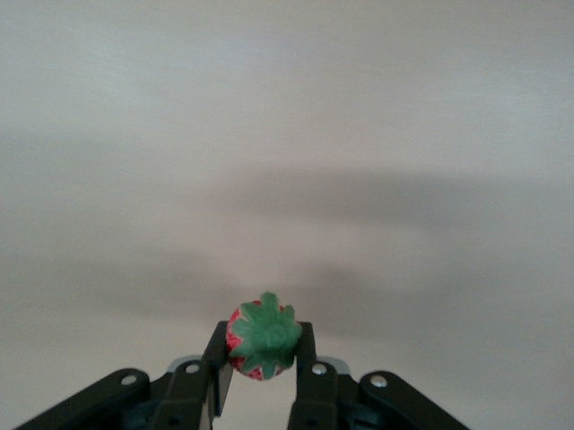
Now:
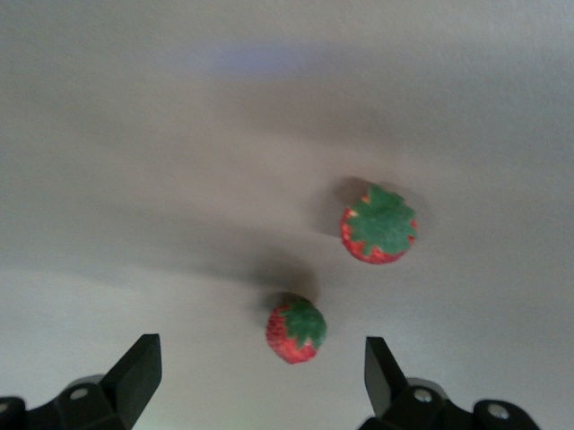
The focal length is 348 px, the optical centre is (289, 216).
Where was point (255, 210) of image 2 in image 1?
[560, 414]
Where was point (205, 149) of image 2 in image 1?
[536, 381]
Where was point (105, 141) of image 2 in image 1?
[477, 383]
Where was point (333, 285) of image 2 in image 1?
out of view
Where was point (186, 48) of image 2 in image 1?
[537, 334]
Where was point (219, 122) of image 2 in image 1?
[547, 367]
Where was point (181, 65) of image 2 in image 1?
[532, 342]
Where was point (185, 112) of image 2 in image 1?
[529, 364]
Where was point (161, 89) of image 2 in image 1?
[519, 354]
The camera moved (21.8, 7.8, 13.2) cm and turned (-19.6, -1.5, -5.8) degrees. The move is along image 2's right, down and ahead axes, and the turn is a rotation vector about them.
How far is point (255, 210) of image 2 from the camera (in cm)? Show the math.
Match in image 1: (560, 414)
Lens distortion: small
With the camera's turn undone = (560, 414) rotated by (19.6, 1.5, 5.8) degrees = (525, 303)
Disparity in x = 525 - 255 = 270 px
Pixels from centre = 525 - 289 = 236 px
Depth = (focal length * move right - pixels from centre * move ahead) / disparity = (348 * 21.8 - 236 * 13.2) / 270 = (7586.4 - 3115.2) / 270 = 4471.2 / 270 = 16.6 cm
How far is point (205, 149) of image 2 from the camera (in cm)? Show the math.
Match in image 1: (536, 381)
Lens distortion: small
With the camera's turn undone = (536, 381) rotated by (19.6, 1.5, 5.8) degrees = (513, 275)
Disparity in x = 513 - 205 = 308 px
Pixels from centre = 513 - 289 = 224 px
Depth = (focal length * move right - pixels from centre * move ahead) / disparity = (348 * 21.8 - 224 * 13.2) / 308 = (7586.4 - 2956.8) / 308 = 4629.6 / 308 = 15.0 cm
